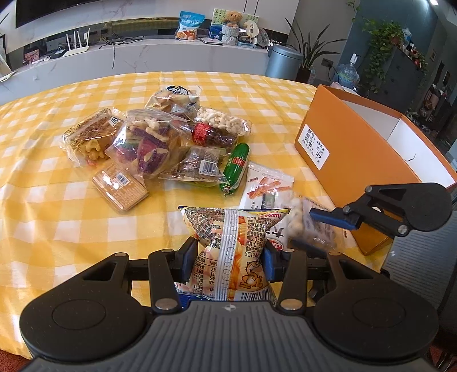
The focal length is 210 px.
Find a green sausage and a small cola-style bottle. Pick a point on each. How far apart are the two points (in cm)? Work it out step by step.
Green sausage: pixel (235, 168), depth ≈ 24.1 cm
Small cola-style bottle: pixel (214, 136), depth ≈ 27.2 cm
Gap in the image plane ≈ 5.4 cm
Depth gap = 27.2 - 24.1 = 3.1 cm
Total distance = √(gap in the image plane² + depth gap²) = √(5.4² + 3.1²) = 6.2 cm
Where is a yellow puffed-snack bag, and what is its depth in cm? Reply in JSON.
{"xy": [228, 237], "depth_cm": 12.3}
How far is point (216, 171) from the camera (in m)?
0.218
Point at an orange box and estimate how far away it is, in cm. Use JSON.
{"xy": [337, 148], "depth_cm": 24.7}
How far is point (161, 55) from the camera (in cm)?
119.8
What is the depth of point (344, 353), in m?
0.037
